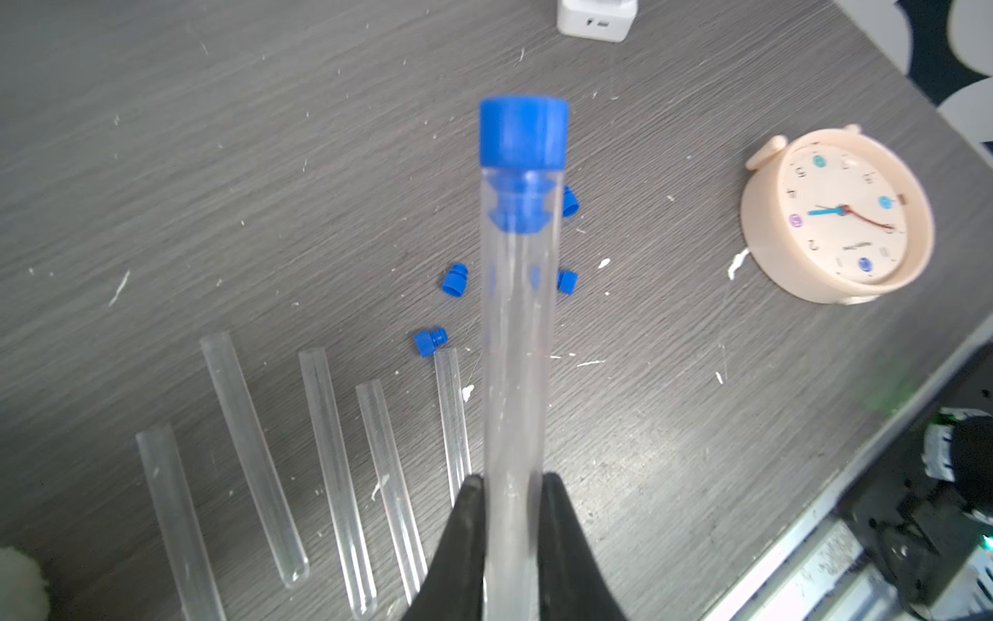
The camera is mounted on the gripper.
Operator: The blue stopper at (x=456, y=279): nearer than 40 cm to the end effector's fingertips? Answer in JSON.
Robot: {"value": true}
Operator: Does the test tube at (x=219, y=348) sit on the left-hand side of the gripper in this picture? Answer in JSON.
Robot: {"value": true}
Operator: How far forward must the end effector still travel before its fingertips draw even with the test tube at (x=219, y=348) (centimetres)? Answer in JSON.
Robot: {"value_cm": 12.9}
